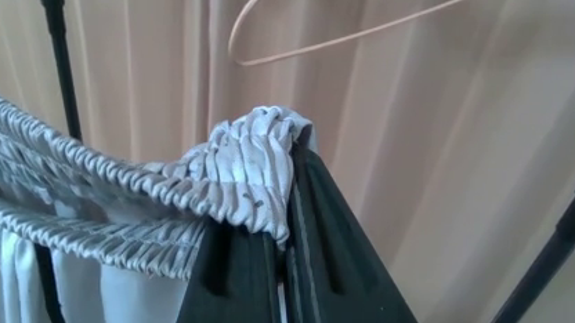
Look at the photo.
[request] Please tell me whether the point at (79, 37) or the point at (369, 49) is farther from the camera.
[reply] The point at (79, 37)
[request] Distance of the point at (451, 308) from the lens?
[reply] ~965 millimeters
[request] Can you estimate how far the point at (369, 49) is from the point at (123, 64)?
[reply] ~489 millimeters
